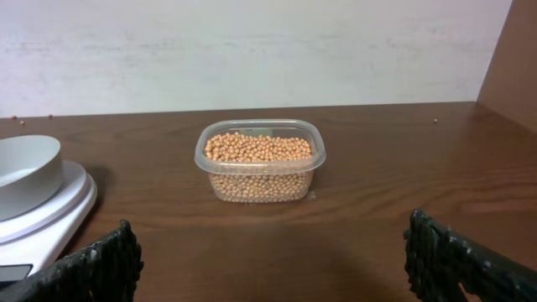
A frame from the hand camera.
(1) Do we move right or left to line up with the scale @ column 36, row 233?
a) left
b) right
Solution: a) left
(2) Which way must you shift to be aligned with the bowl @ column 30, row 158: left or right?
a) right
b) left
Solution: b) left
(3) How far is the scale beyond where the jaws currently end, along the gripper axis?
a) 8.3 centimetres
b) 14.7 centimetres
c) 4.7 centimetres
d) 26.2 centimetres
Solution: b) 14.7 centimetres
(4) What is the depth gap between the gripper fingertips and the bowl @ column 30, row 158, along the approach direction only?
a) 75.9 centimetres
b) 137.5 centimetres
c) 41.9 centimetres
d) 23.2 centimetres
Solution: d) 23.2 centimetres
